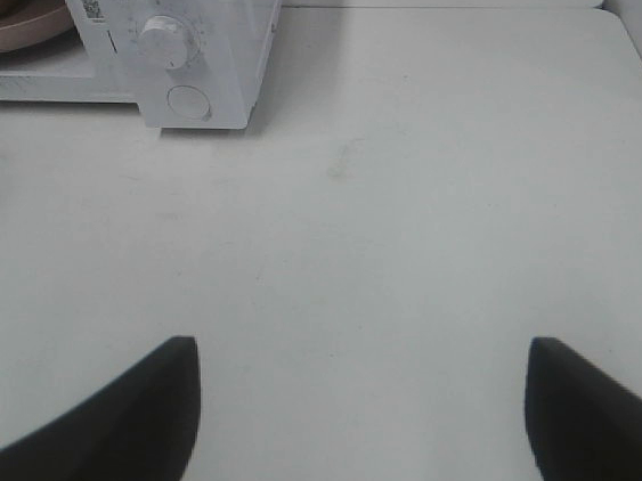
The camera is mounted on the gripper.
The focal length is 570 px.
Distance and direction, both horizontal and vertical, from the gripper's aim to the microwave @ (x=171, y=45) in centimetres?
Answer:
The offset is 13.9 cm left and 4.7 cm up.
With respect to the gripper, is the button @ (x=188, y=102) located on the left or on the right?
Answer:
Confirmed: left.
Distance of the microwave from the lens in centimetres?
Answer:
The microwave sits about 43.4 cm away.
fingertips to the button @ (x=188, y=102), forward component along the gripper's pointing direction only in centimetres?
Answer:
About 40.3 cm, forward only.
